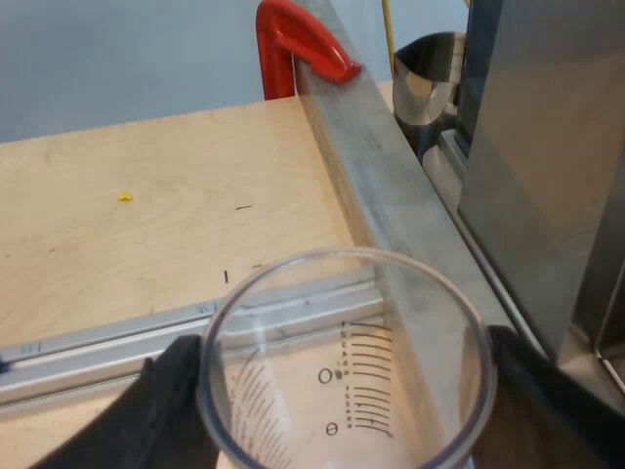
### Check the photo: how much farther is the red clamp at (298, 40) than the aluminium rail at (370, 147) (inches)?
Approx. 2.8 inches.

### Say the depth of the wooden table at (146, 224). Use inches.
Approx. 17.3 inches.

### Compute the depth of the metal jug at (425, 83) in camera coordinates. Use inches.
Approx. 15.6 inches.

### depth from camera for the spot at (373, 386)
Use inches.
Approx. 5.8 inches.

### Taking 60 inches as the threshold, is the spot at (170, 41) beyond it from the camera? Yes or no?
No.

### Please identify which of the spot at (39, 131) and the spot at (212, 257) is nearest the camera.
The spot at (212, 257).

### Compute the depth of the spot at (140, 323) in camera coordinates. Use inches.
Approx. 13.2 inches.

